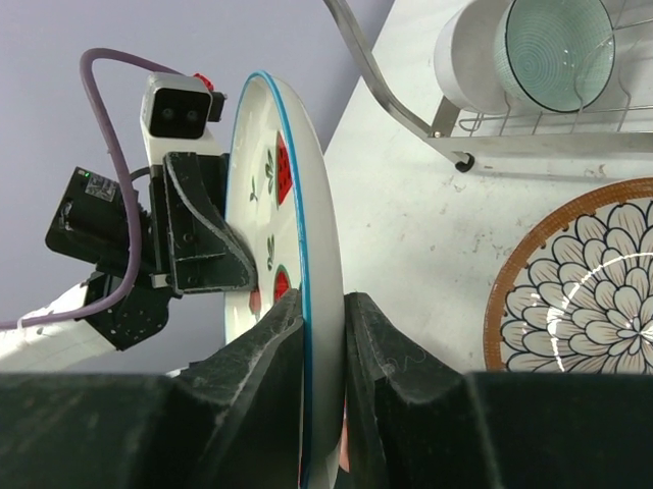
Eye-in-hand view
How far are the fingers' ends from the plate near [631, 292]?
26.1 cm
